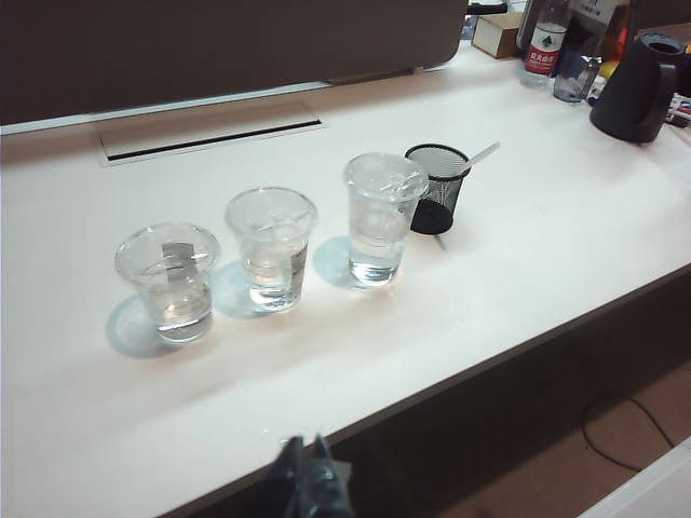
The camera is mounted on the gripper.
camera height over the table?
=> 17 inches
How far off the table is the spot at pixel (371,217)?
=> 5 inches
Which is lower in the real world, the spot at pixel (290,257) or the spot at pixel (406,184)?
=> the spot at pixel (290,257)
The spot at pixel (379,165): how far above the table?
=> 6 inches
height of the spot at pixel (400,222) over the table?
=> 4 inches
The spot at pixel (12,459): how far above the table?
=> 0 inches
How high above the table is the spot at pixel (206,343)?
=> 0 inches
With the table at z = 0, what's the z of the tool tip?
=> 14 inches
